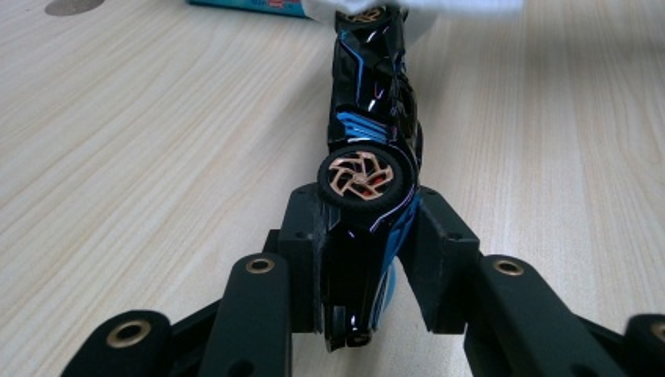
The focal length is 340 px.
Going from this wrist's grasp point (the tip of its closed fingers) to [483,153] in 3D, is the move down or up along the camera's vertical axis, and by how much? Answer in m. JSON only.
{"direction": "up", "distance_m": 0.026}

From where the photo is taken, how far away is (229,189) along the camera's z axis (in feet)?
0.558

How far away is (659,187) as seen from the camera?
0.164 m

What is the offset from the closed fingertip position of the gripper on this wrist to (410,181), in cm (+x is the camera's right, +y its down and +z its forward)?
(0.8, -0.9, -3.6)

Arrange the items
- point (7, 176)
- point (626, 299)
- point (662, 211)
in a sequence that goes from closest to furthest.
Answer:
point (626, 299), point (662, 211), point (7, 176)

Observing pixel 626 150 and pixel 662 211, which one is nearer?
pixel 662 211

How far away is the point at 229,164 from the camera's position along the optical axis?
181 millimetres

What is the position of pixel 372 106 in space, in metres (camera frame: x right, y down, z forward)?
(0.011, -0.024, 0.097)

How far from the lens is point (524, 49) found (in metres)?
0.243

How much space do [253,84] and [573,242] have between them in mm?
198

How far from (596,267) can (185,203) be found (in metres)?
0.184

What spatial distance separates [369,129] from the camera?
3.66 inches

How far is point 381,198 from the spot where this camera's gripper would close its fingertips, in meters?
0.043

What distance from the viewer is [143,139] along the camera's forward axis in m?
0.194

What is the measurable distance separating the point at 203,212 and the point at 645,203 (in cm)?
20.8

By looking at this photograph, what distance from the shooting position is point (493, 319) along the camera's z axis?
59mm

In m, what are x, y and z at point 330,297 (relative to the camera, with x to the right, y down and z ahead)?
(-0.001, 0.026, 0.080)

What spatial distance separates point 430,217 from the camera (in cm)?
8.0

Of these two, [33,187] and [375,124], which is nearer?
[375,124]

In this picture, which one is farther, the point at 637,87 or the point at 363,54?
the point at 637,87

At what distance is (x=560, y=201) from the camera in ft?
0.525

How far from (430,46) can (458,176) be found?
4.90 inches

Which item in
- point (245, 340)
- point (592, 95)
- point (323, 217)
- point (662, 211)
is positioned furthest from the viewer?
point (592, 95)

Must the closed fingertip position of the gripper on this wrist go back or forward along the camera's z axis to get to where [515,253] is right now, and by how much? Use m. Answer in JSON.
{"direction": "forward", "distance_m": 0.031}

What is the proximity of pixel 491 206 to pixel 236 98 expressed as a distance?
16.1 cm

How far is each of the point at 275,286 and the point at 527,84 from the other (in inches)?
8.79

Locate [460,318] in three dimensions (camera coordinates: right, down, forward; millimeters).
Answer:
(29, 29, 77)
